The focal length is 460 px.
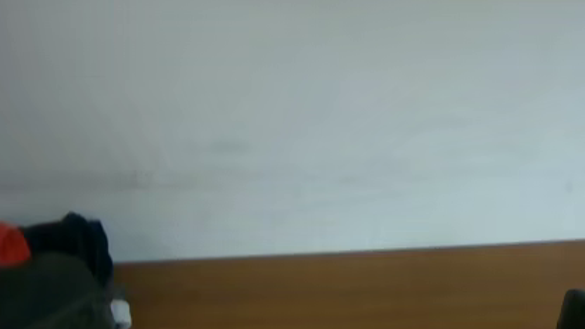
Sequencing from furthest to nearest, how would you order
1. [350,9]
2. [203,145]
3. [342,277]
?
[342,277]
[203,145]
[350,9]

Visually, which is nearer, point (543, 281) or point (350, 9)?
point (350, 9)

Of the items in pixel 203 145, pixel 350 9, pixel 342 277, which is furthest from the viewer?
pixel 342 277

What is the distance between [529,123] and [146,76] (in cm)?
45.0

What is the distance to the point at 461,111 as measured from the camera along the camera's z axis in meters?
0.527

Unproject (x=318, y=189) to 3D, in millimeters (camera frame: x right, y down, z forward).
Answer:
(34, 31, 577)

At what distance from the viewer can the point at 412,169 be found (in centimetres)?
56.6

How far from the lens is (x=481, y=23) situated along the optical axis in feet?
1.550

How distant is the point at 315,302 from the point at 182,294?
0.163 m

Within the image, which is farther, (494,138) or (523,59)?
(494,138)

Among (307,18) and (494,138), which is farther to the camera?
(494,138)

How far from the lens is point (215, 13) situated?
46.4 centimetres

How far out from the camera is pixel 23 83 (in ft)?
1.638

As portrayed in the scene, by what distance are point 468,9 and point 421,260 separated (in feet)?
1.094

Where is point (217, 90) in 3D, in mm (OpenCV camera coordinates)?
(-80, -80, 506)

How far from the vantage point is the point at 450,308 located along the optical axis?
1.788 ft

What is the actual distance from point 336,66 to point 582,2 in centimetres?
27.9

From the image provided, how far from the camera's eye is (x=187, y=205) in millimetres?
583

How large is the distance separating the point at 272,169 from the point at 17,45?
289 millimetres

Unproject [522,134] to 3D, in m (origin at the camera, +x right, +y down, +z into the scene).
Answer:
(0.289, -0.038, 0.545)

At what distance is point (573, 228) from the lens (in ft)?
2.067

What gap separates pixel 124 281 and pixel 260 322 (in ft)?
0.611

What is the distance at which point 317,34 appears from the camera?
0.476 m
